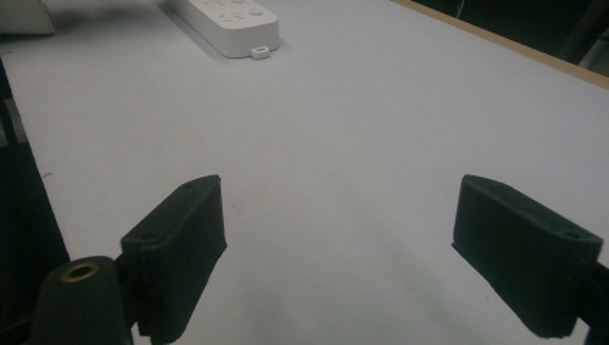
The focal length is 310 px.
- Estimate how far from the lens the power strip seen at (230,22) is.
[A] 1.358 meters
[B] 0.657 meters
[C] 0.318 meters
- C
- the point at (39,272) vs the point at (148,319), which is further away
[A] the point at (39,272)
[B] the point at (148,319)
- A
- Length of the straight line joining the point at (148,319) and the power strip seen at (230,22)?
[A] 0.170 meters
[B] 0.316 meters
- B
